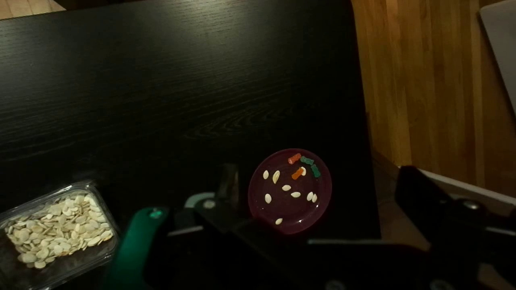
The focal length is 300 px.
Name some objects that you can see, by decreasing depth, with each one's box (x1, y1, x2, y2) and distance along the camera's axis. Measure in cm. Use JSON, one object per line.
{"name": "purple plate", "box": [248, 149, 332, 234], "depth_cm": 64.1}
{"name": "white pumpkin seed", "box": [36, 248, 49, 259], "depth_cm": 50.6}
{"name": "white pumpkin seed", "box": [21, 253, 37, 263], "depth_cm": 49.6}
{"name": "clear plastic container", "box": [0, 182, 119, 289], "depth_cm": 48.2}

